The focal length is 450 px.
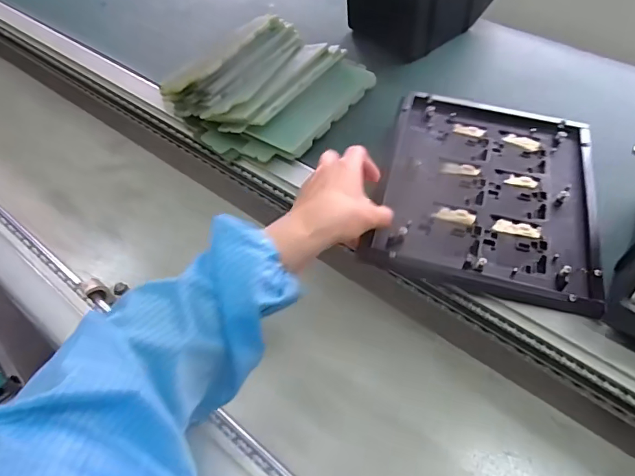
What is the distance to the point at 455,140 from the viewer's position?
1.781ft

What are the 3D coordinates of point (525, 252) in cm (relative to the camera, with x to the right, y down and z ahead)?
(21.3, 1.5, 45.0)

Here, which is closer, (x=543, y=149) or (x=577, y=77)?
(x=543, y=149)

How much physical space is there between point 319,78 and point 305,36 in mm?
211

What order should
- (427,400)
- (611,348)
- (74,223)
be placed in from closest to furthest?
(611,348)
(427,400)
(74,223)

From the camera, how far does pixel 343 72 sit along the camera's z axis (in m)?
0.617

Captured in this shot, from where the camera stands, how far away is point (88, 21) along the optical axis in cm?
84.0

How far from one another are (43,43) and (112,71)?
0.196 m

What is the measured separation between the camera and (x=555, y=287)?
422mm

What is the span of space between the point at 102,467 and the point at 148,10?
0.866 metres

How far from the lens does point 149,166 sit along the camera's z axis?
0.772 m

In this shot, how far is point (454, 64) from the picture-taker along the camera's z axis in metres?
0.670

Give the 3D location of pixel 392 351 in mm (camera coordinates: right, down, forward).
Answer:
(88, 134, 521)

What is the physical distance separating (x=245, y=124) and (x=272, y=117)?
0.034 meters

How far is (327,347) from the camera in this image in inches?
20.50

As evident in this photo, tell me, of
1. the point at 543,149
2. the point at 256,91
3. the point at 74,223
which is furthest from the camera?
the point at 74,223

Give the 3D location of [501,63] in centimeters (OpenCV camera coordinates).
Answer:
(27.4, -26.0, 66.2)

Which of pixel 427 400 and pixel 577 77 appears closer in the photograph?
pixel 427 400

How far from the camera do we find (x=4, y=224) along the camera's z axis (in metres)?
0.544

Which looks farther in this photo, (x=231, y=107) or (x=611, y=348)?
(x=231, y=107)

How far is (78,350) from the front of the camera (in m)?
0.298

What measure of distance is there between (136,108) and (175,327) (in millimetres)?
499

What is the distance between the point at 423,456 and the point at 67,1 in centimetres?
100.2
